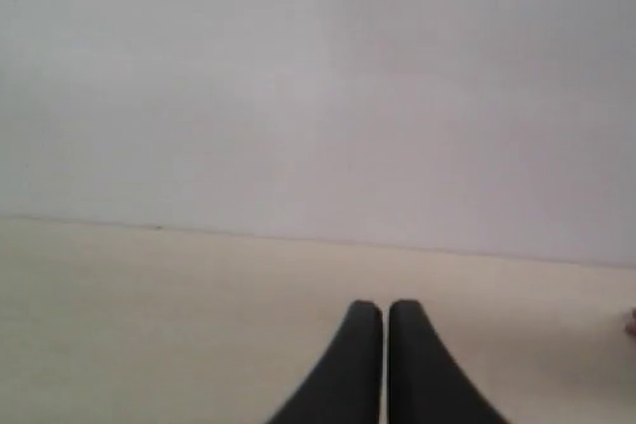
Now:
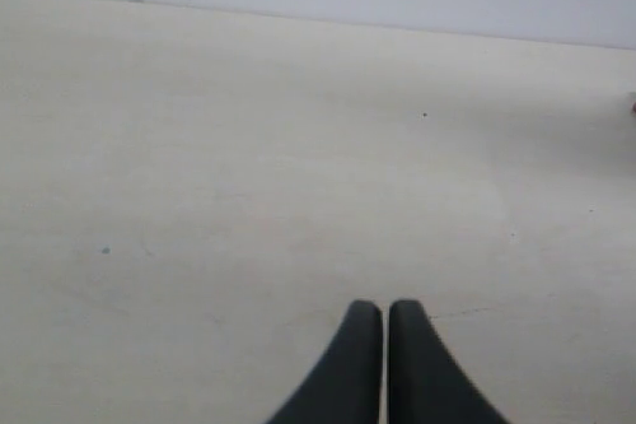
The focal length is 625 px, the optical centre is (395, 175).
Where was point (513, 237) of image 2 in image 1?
out of view
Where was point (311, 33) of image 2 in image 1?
[319, 254]
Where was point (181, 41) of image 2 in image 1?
[198, 264]
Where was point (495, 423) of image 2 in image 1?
on the gripper
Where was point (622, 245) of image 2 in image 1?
out of view
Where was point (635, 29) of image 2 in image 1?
[621, 250]
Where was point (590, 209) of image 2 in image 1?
out of view
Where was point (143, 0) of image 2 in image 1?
[167, 226]
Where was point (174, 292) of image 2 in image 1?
out of view
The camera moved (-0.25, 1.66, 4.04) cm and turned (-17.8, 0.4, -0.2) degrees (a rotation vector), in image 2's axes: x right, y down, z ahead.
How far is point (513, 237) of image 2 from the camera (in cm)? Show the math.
Match in image 1: out of view, so can't triangulate
Depth by eye: about 40.2 cm
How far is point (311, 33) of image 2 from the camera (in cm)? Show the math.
Match in image 1: (319, 254)
Lens distortion: small
With the camera's turn undone = (319, 254) rotated by (17.8, -0.4, 0.2) degrees = (314, 58)
Shift in y = 58 - 33 = 25 px
Pixels from centre = 58 - 175 = -117 px
Depth = (focal length * move down - pixels from centre * move ahead) / shift = (625 * 1.66 - (-117) * 4.04) / 25 = (1037.5 - (-472.68)) / 25 = 1510.18 / 25 = 60.4 cm
